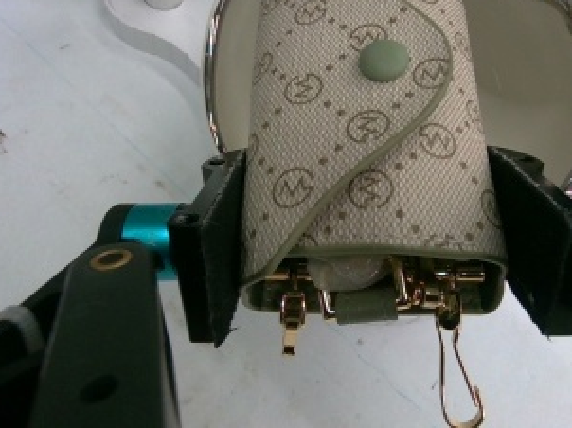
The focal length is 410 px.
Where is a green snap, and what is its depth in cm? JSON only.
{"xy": [385, 63], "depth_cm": 9.2}
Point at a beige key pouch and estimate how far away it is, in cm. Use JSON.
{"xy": [364, 133], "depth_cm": 8.8}
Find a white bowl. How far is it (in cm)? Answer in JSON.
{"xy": [523, 59], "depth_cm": 14.2}
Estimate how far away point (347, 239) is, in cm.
8.1
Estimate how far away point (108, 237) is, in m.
0.080
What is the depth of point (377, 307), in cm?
8.5
